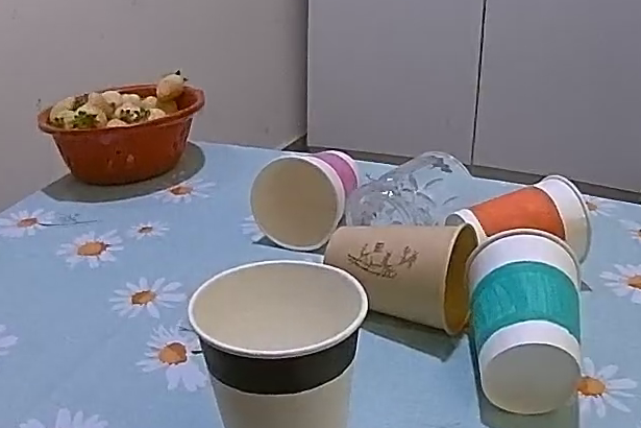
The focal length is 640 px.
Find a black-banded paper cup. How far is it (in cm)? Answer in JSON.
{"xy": [275, 328], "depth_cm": 29.0}
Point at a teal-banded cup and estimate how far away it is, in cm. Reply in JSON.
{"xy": [524, 276], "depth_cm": 35.1}
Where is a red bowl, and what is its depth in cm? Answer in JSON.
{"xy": [130, 153], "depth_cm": 59.2}
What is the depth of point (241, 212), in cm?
56.5
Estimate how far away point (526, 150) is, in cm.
173.4
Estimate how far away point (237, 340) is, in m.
0.278
